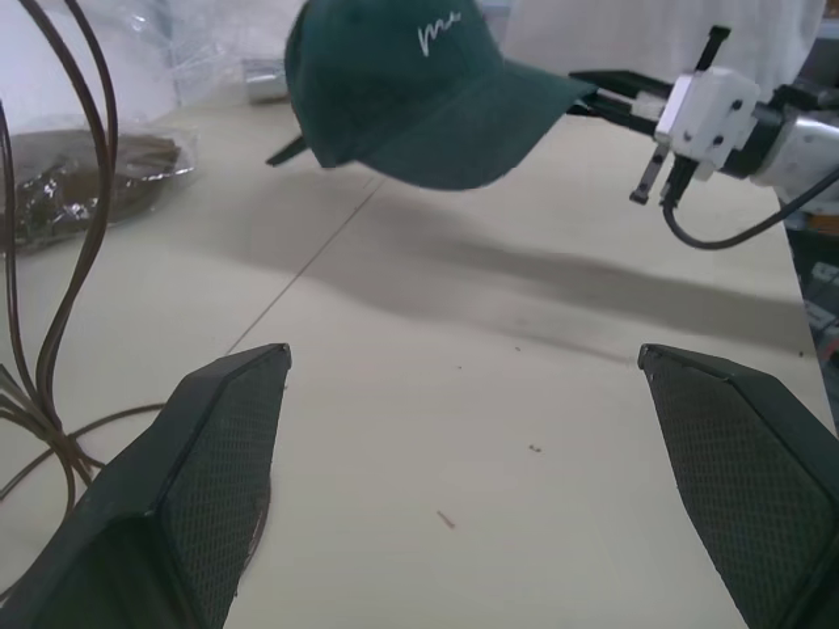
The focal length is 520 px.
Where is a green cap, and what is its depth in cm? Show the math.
Position in the image: (403, 88)
Edges: (286, 69), (565, 111)
Size in pixels = √((565 − 286)² + (111 − 69)²) = 282 px
True size ≈ 21.2 cm
Distance from the camera = focal length × true size ÷ size in pixels = 520 × 21.2 ÷ 282 = 39.1 cm
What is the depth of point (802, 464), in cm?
6.1
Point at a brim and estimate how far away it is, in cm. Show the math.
Position in the image: (476, 138)
Edges: (458, 94), (509, 171)
Size in pixels = √((509 − 458)² + (171 − 94)²) = 92 px
True size ≈ 6.6 cm
Distance from the camera = focal length × true size ÷ size in pixels = 520 × 6.6 ÷ 92 = 37.3 cm
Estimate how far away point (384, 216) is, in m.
0.49
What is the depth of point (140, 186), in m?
0.49
